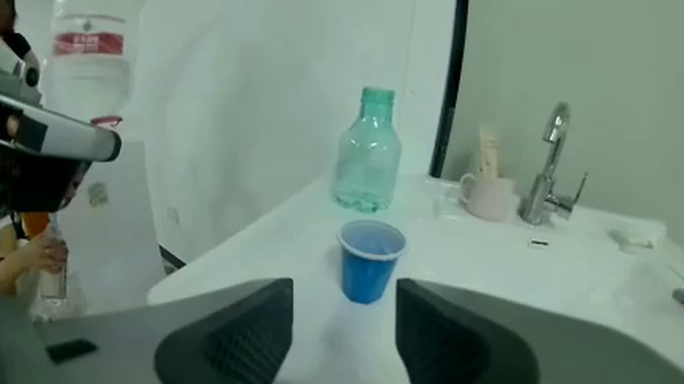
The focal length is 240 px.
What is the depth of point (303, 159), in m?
0.693
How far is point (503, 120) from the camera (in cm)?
58.6
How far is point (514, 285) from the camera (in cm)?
30.0
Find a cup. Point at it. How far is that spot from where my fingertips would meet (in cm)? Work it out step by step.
Where the fingertips would meet: at (323, 272), depth ≈ 10.7 cm
Cup: at (372, 260), depth ≈ 22.4 cm
Forward = object depth − fingertip depth = 22.4 − 10.7 = 11.7 cm
Right of the fingertips ≈ 4.1 cm
Down from the fingertips ≈ 4.6 cm
Straight-line distance = √(forward² + right² + down²) = √(11.7² + 4.1² + 4.6²) = 13.2 cm
